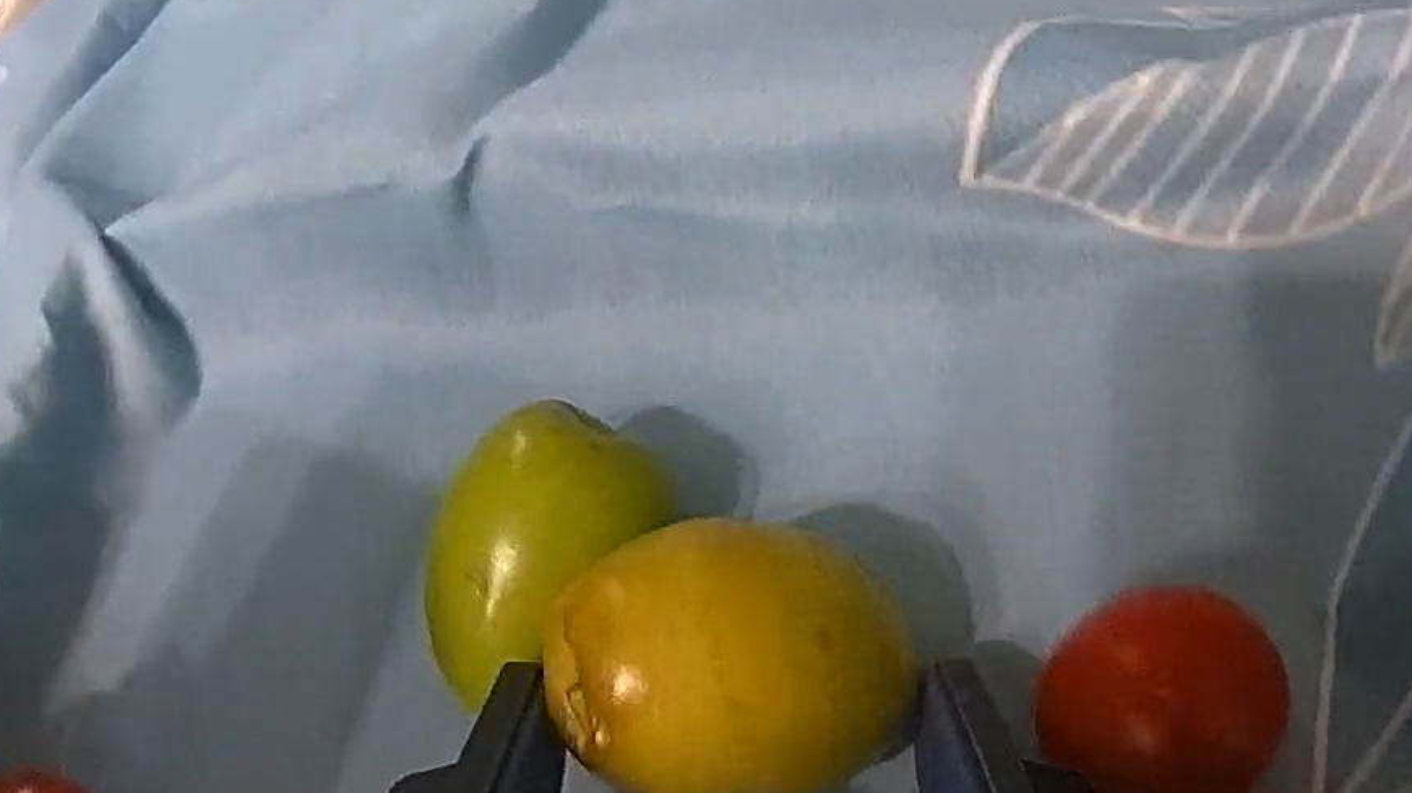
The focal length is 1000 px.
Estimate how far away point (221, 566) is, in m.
0.174
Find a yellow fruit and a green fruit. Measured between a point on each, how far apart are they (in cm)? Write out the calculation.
Yellow fruit: pixel (734, 685), depth ≈ 10.2 cm
Green fruit: pixel (528, 527), depth ≈ 12.7 cm
Difference across the image ≈ 3.0 cm
Depth difference = 12.7 - 10.2 = 2.5 cm
Total distance = √(difference across the image² + depth difference²) = √(3.0² + 2.5²) = 3.9 cm
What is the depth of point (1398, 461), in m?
0.110
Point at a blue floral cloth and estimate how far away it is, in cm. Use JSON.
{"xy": [919, 47], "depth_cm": 14.1}
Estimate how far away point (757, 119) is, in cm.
14.8
